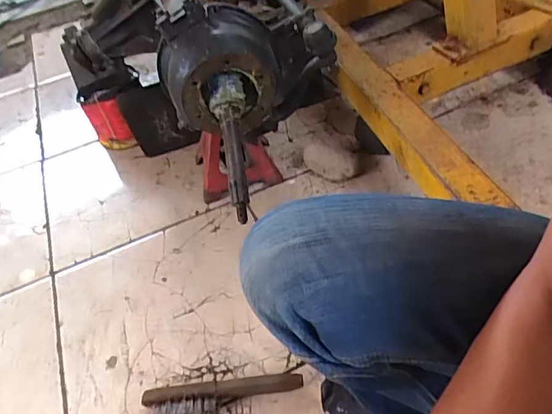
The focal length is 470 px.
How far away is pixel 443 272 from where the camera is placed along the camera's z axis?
1.065ft

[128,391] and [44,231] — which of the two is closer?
[128,391]

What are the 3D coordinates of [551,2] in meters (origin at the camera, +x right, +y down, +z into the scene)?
(0.586, -0.436, 0.981)

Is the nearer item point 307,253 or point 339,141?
point 307,253

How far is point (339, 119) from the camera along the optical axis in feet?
3.805

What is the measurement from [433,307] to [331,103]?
0.906 m

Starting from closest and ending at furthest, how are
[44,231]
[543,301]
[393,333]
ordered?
[543,301] → [393,333] → [44,231]

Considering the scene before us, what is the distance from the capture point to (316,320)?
322 millimetres

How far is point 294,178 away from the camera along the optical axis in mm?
1038

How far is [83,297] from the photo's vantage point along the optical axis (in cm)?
88.9

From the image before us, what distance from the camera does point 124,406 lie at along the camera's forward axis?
2.404ft

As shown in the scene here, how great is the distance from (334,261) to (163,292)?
2.043 ft

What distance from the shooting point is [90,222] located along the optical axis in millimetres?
1025

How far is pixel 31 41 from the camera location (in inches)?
63.36

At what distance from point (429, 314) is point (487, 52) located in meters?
0.782

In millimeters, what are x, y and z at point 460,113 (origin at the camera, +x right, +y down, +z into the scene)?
(427, -216, 1071)

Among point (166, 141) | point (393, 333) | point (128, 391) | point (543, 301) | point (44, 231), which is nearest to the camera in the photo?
point (543, 301)

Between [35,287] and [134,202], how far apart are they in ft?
0.812

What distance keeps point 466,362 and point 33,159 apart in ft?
3.865

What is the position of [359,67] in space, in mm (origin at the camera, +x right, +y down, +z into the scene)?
(169, -279, 947)

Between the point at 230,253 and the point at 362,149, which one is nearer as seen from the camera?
the point at 230,253

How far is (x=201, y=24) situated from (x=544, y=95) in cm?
80.6

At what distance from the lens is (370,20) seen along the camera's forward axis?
50.63 inches
